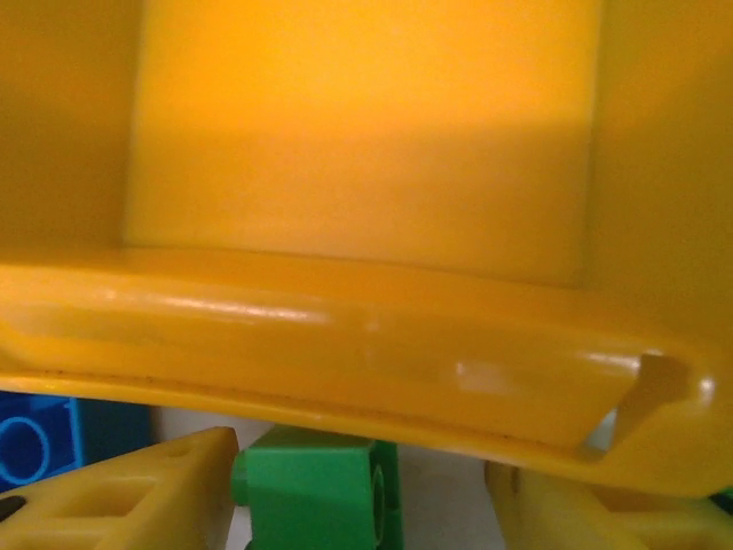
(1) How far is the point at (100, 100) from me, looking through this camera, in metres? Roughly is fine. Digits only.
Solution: 0.09
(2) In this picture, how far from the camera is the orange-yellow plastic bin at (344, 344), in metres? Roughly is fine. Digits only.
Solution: 0.05
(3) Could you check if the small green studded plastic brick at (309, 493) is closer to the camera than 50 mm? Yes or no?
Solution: no
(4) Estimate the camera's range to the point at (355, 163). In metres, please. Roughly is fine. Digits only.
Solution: 0.09
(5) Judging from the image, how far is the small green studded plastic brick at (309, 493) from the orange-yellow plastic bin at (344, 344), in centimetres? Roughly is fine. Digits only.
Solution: 3
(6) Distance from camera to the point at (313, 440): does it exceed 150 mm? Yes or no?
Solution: no
